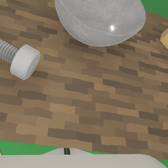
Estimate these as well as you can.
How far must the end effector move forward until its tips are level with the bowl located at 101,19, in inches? 4.9 inches
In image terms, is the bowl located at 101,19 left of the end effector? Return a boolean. false
